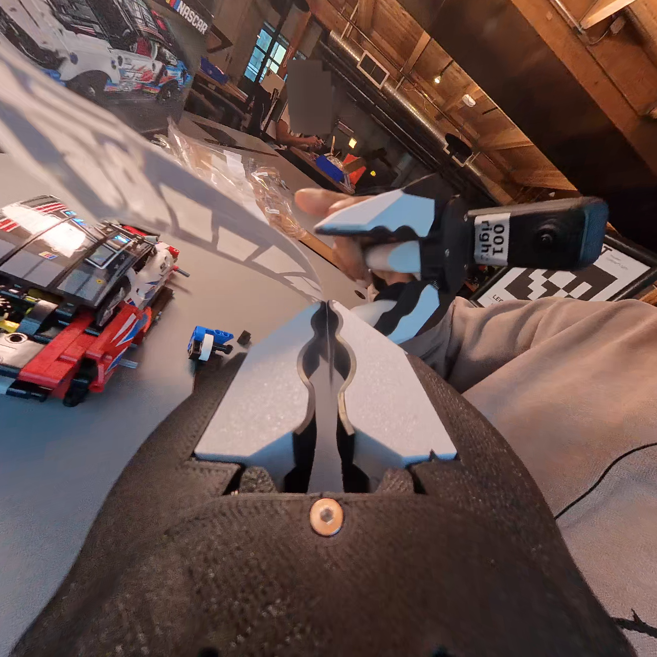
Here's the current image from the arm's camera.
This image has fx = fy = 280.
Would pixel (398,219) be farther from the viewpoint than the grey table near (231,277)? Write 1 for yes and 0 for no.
0
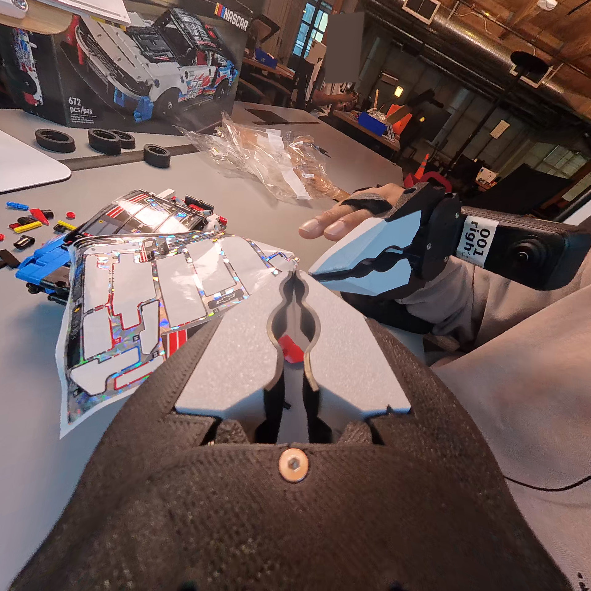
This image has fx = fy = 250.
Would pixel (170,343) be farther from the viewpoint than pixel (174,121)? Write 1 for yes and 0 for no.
0
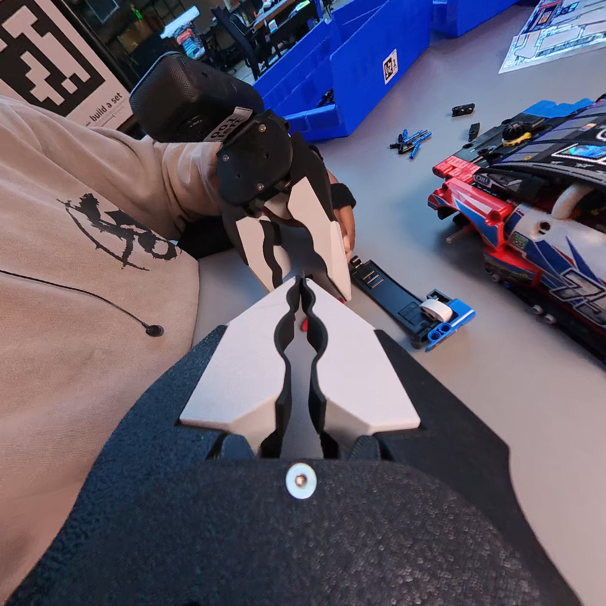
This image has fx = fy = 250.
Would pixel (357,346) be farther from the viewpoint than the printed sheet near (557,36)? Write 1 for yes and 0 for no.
0
